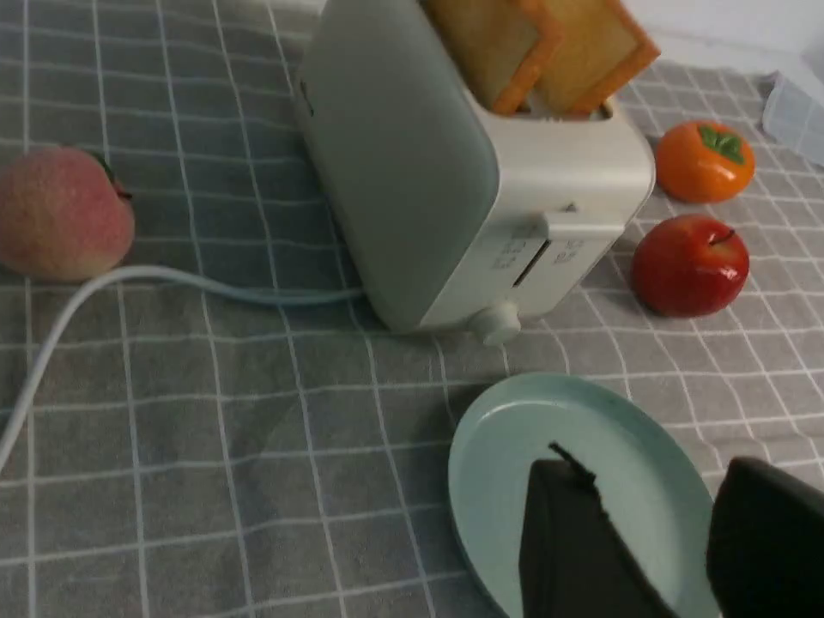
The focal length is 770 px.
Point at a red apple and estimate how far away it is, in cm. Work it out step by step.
Position in the image: (690, 264)
Edge pixels: (690, 215), (690, 317)
Size in pixels = 317 - 215 = 102 px
Physical size ≈ 7.5 cm
Distance = focal length · physical size / size in pixels = 770 · 7.5 / 102 = 56.6 cm
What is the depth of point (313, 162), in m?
0.552
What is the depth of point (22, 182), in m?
0.394
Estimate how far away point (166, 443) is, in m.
0.411
